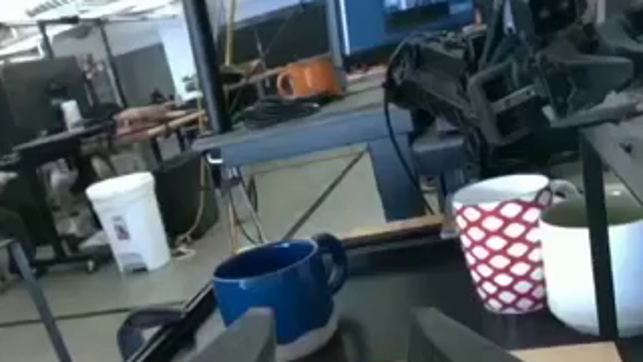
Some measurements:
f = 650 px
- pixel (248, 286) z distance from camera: 0.57 m
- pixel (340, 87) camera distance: 1.42 m
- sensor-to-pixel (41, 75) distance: 4.55 m
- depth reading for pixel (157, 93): 5.01 m
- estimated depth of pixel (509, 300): 0.56 m
